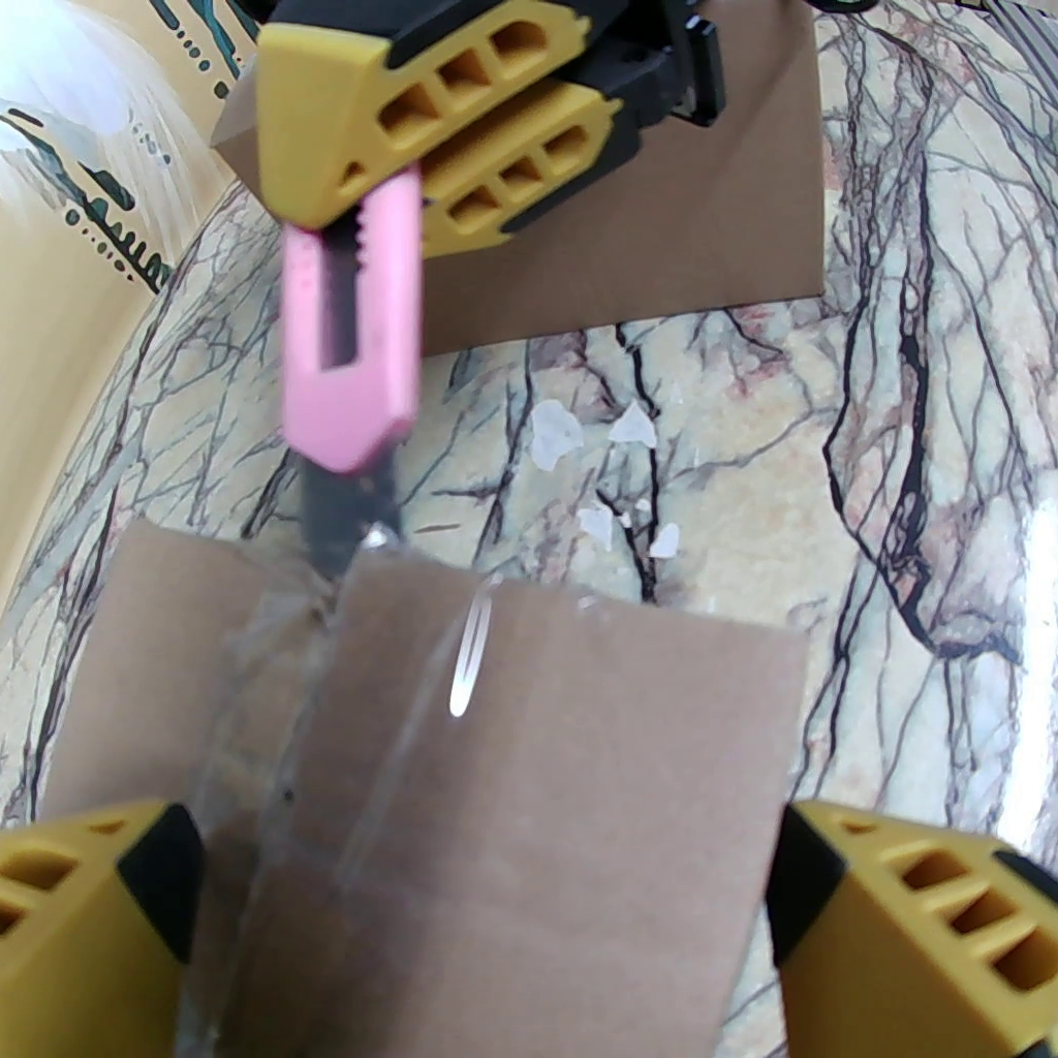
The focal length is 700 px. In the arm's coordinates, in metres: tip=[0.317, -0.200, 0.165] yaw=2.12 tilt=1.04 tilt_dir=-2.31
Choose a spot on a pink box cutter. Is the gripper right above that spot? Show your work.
Pink box cutter: pixel (366, 340)
Where the gripper would land: (446, 826)
Gap right in the picture ≈ -0.005 m
Gap up in the picture ≈ 0.073 m
Picture right, in the arm's axes = (cos(yaw), sin(yaw)) = (cos(2.12), sin(2.12)) = (-0.522, 0.853)
Picture up, in the arm's axes = (-sin(yaw), cos(yaw)) = (-0.853, -0.522)
Move = gap right × picture right + gap up × picture up = -0.005 × (-0.522, 0.853) + 0.073 × (-0.853, -0.522) = (-0.060, -0.042) m
Goal = tip + move = (0.317, -0.200) + (-0.060, -0.042) = (0.257, -0.242) m
Length of the move = √((-0.060)² + (-0.042)²) = 0.073 m
Lined up (within 0.02 m)? 0.073 ≥ 0.02, so no
